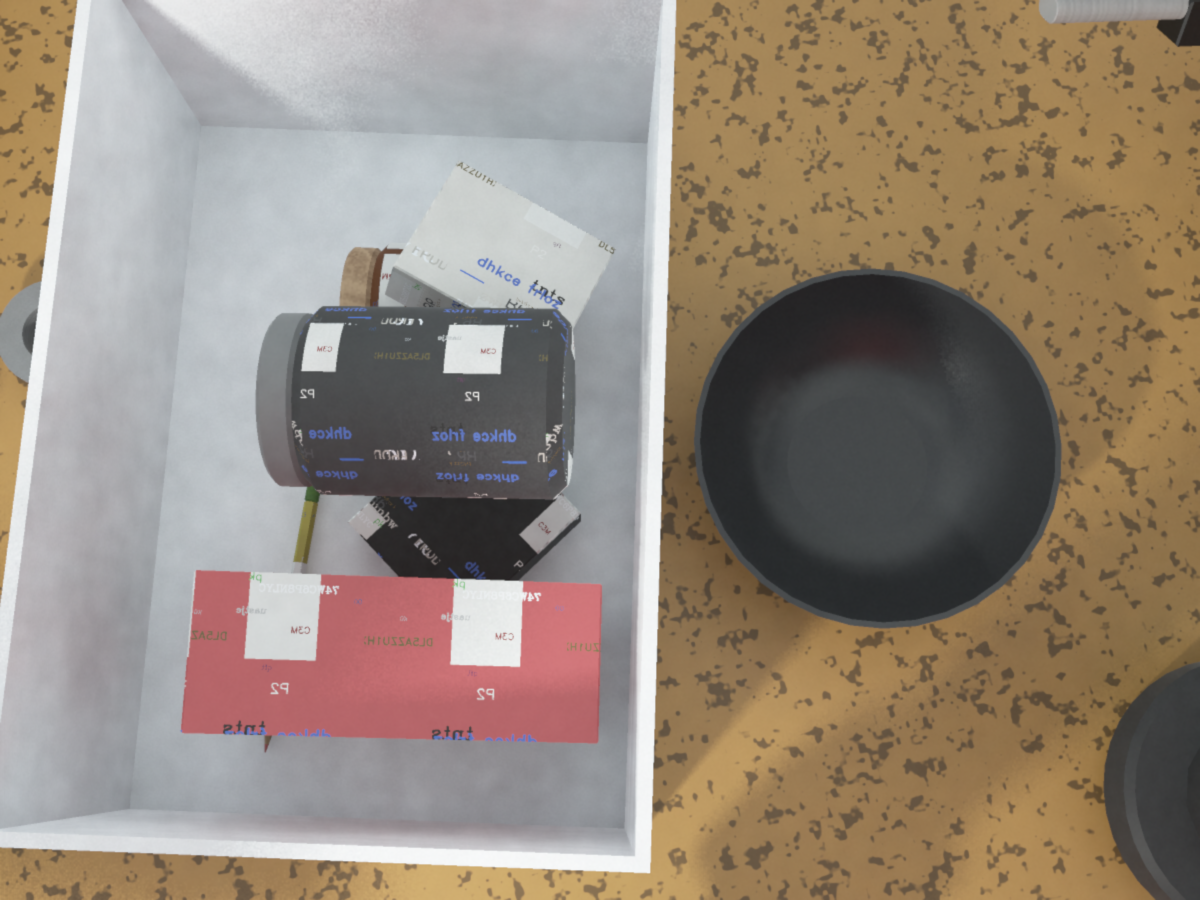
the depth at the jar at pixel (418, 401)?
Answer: 553 mm.
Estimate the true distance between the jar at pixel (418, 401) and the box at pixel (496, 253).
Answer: 110 mm.
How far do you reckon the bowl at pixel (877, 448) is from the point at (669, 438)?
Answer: 110 mm.
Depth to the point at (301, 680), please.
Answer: 576 mm.
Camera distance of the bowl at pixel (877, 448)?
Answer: 730 mm.
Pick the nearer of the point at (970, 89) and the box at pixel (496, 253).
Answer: The box at pixel (496, 253).
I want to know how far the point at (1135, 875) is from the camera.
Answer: 684 mm.
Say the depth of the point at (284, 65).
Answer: 691 mm.
